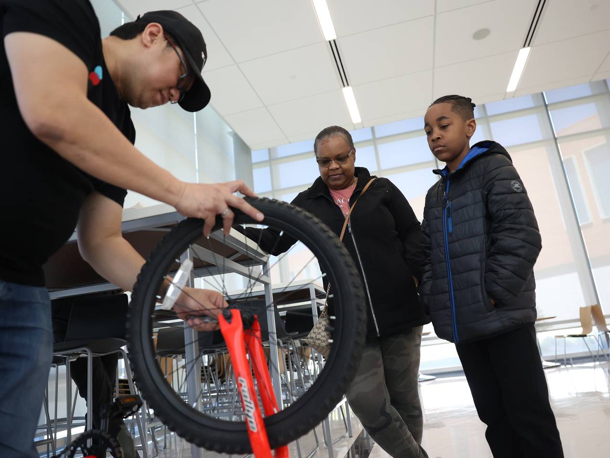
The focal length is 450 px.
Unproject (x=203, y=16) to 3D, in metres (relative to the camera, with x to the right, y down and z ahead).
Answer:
(-0.96, -2.00, 4.28)

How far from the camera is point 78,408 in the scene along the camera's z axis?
446 cm

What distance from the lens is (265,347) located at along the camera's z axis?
282cm

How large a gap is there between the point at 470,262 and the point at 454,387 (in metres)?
4.54

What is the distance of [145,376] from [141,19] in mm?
663

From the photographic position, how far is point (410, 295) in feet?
5.39

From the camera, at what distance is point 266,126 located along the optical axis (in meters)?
6.70

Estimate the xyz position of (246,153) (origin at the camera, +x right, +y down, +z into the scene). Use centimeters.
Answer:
(-106, -136, 820)

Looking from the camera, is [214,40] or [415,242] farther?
[214,40]

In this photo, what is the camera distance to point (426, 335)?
23.5 ft

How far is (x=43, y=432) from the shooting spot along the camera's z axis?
116 inches

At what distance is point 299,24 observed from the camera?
4539 millimetres

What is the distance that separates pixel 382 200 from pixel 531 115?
7.10m

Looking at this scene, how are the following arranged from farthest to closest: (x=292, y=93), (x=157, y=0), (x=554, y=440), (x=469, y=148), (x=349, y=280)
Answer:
1. (x=292, y=93)
2. (x=157, y=0)
3. (x=469, y=148)
4. (x=554, y=440)
5. (x=349, y=280)

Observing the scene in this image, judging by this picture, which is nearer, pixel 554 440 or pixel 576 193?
pixel 554 440

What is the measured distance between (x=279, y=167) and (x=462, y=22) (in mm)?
4285

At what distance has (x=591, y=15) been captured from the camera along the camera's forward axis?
196 inches

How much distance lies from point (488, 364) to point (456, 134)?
31.5 inches

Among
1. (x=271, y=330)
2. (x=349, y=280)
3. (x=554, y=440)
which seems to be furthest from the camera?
(x=271, y=330)

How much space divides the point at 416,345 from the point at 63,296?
1.67m

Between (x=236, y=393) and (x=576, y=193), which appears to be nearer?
(x=236, y=393)

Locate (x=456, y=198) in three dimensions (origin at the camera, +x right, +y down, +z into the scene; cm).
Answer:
(52, -10, 156)

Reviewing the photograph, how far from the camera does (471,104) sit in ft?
5.67
